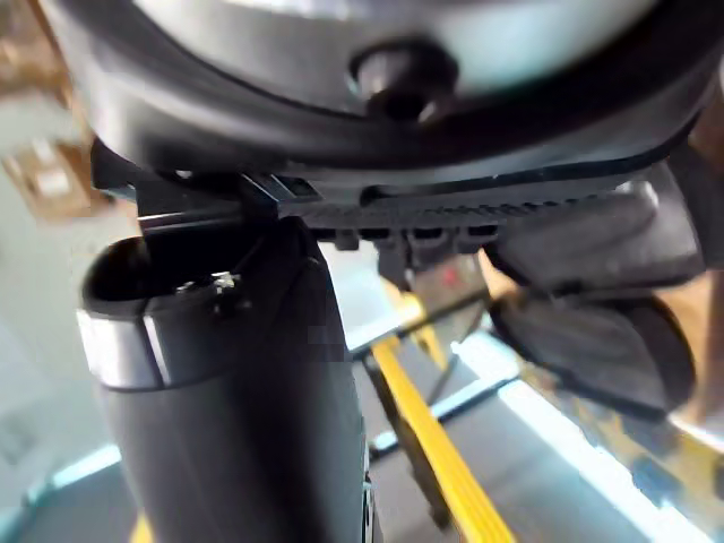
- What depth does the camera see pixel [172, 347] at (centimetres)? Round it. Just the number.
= 5
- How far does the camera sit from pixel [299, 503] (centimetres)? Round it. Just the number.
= 6
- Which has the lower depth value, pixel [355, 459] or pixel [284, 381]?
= pixel [284, 381]
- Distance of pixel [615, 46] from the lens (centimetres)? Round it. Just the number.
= 5
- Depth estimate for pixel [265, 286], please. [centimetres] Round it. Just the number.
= 6
